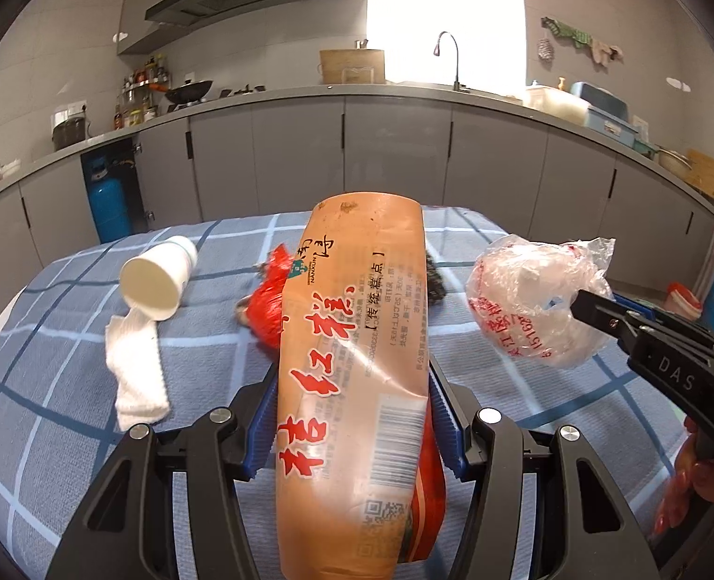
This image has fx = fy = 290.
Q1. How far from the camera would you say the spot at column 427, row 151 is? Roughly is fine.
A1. 104 centimetres

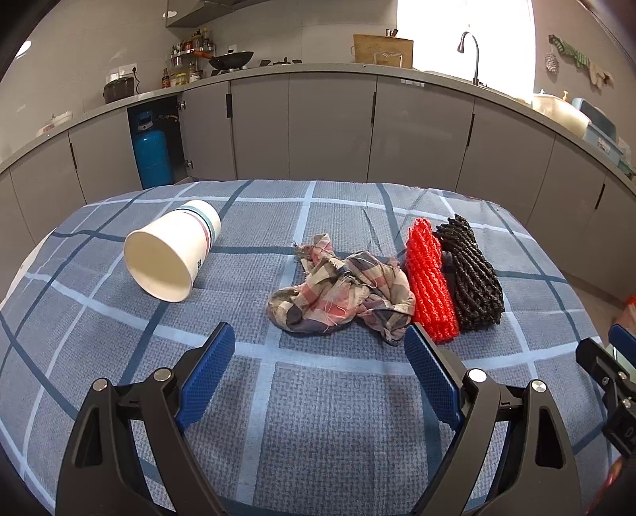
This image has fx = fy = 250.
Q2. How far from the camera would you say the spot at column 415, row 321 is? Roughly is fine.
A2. 15 centimetres

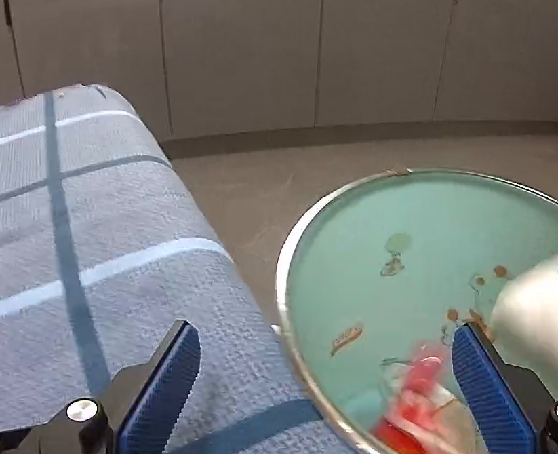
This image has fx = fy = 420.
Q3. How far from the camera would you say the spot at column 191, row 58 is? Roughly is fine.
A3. 104 centimetres

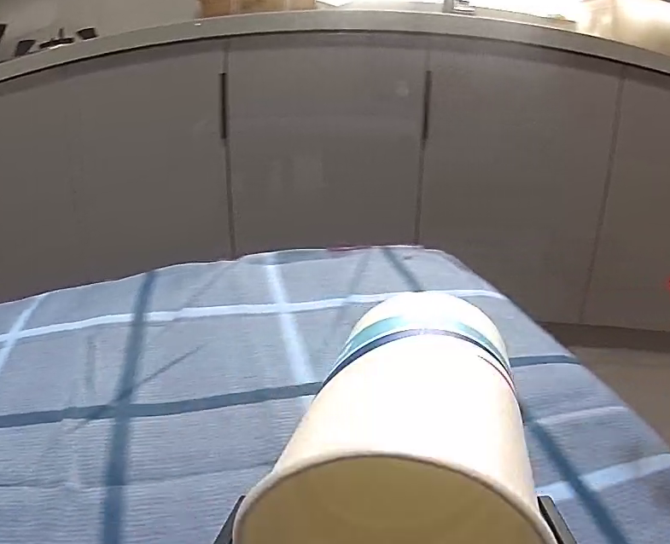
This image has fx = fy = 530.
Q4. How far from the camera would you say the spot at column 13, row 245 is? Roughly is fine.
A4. 129 centimetres

